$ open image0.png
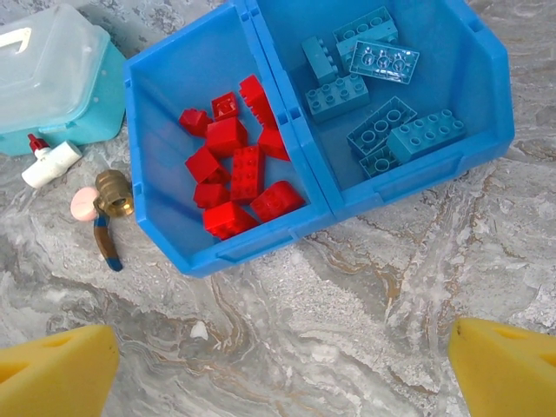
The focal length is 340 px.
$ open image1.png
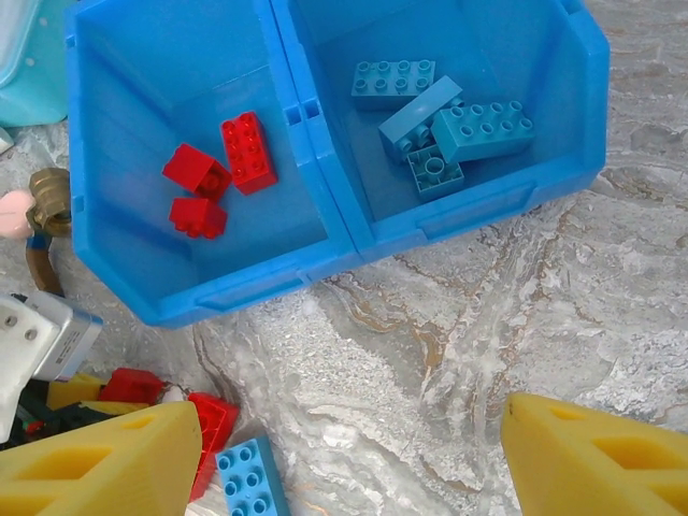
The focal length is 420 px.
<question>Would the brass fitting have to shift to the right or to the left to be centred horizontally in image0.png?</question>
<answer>Right.</answer>
